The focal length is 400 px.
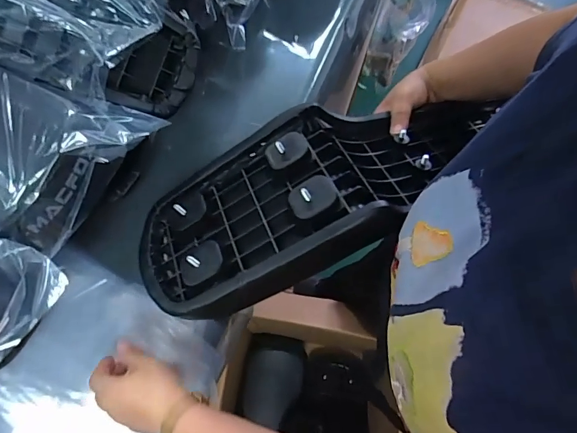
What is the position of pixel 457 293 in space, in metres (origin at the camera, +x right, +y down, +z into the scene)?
(0.115, 0.052, 0.273)

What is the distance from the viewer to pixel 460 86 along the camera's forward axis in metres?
0.54

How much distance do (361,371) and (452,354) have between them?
1.04m

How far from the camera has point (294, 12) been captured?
0.95 metres

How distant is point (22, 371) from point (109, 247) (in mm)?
185

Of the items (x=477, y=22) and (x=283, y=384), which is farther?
(x=477, y=22)

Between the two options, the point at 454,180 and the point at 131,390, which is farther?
the point at 131,390

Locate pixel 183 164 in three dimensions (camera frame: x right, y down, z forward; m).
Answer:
(-0.172, -0.085, 0.656)

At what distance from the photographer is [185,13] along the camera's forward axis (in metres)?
0.62

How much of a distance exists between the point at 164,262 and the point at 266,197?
0.15 metres

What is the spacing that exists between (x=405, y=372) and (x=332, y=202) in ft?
0.61

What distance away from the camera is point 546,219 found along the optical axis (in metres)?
0.25

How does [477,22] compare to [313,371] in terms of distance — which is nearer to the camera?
[313,371]

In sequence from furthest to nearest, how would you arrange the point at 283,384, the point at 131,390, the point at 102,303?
the point at 283,384, the point at 102,303, the point at 131,390

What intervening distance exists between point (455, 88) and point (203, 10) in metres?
0.40

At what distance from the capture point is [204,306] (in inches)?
16.25

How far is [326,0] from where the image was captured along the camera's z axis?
95.6cm

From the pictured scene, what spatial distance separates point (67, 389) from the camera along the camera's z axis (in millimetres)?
513

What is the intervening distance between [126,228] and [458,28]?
156.6 centimetres

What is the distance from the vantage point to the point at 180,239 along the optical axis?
19.42 inches

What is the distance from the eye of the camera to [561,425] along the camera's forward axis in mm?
187

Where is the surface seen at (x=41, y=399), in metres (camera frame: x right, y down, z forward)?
(-0.315, 0.233, 0.507)

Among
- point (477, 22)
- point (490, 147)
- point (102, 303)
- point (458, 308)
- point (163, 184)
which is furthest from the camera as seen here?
point (477, 22)
